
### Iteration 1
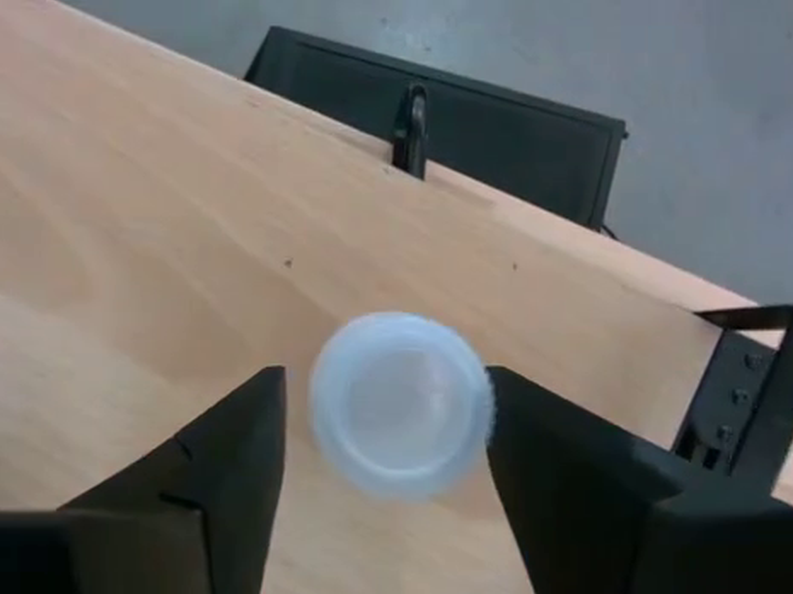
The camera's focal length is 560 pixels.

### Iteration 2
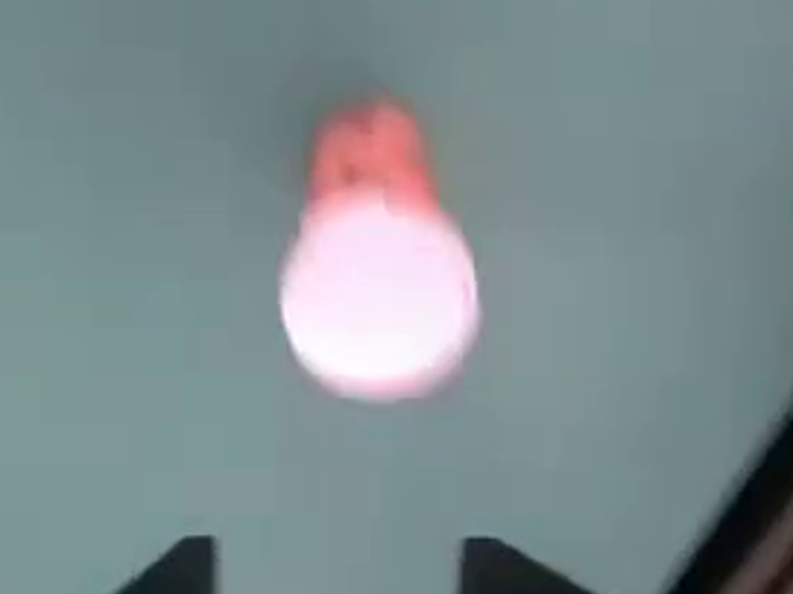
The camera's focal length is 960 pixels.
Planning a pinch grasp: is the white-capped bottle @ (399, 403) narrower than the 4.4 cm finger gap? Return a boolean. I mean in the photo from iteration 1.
true
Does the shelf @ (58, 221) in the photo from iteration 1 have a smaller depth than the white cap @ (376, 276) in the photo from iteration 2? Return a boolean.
false
